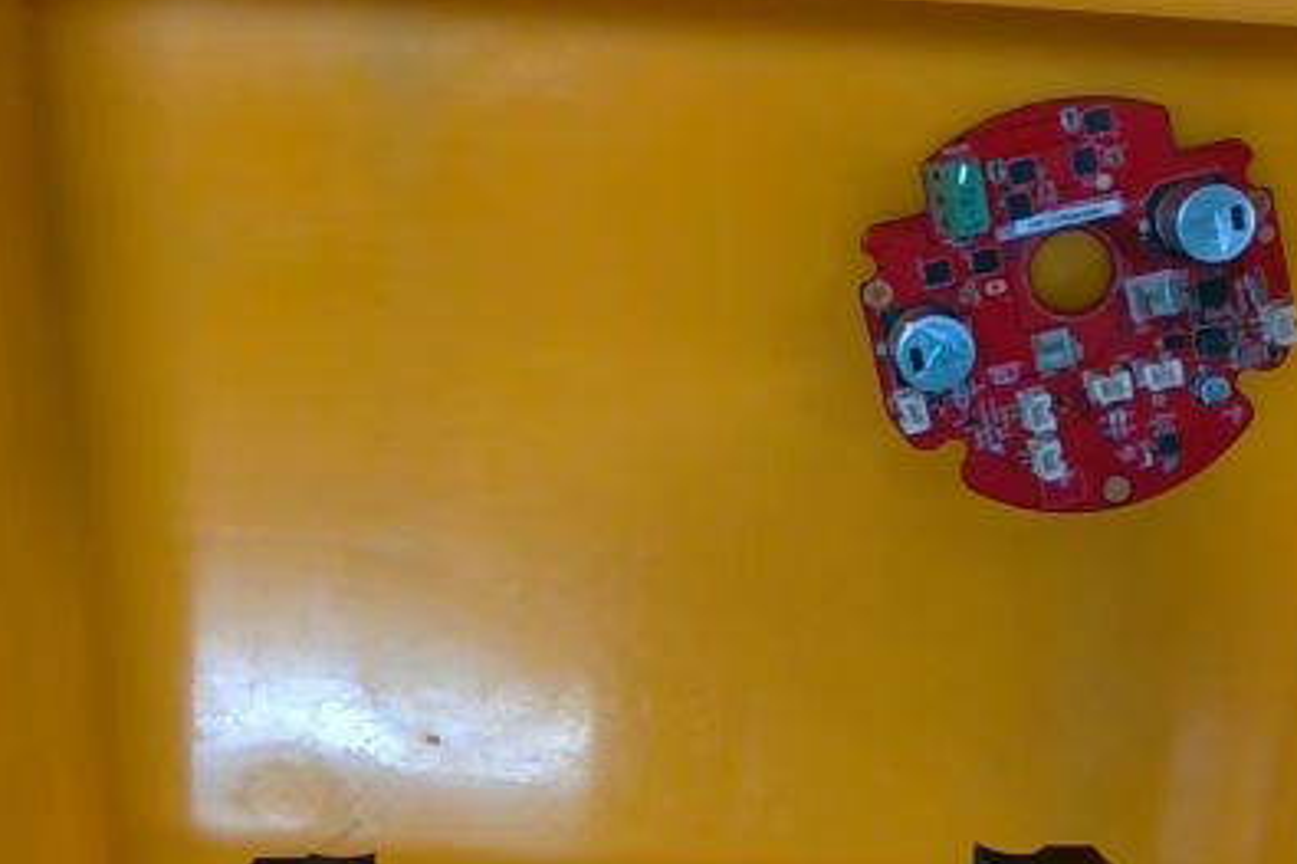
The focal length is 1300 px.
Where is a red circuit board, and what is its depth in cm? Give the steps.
Pixel: (1072, 300)
Edge pixels: (874, 350), (1285, 259)
Size in pixels = √((1285 − 874)² + (350 − 259)²) = 421 px
True size ≈ 9.1 cm
Distance = focal length × true size ÷ size in pixels = 1300 × 9.1 ÷ 421 = 28.1 cm
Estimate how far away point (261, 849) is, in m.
0.34
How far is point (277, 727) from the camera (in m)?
0.33
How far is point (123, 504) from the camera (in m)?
0.31
